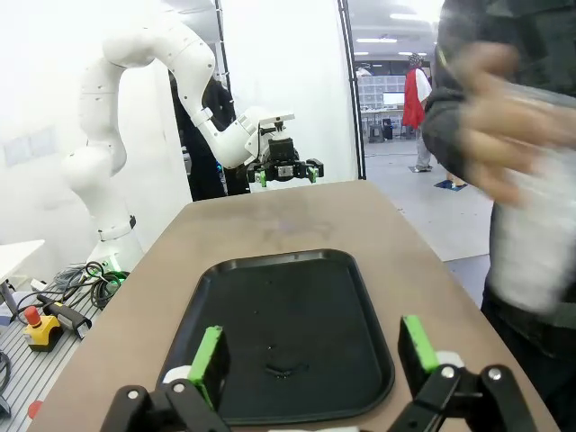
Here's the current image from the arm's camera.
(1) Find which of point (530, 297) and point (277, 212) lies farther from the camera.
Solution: point (277, 212)
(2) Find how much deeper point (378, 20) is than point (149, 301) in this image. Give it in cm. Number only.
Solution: 424.3
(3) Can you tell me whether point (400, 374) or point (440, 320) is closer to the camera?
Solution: point (400, 374)
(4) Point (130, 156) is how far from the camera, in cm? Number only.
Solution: 167.3
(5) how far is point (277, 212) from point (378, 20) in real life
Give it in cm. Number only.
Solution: 560.3
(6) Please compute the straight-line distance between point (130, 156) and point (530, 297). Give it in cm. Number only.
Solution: 188.7
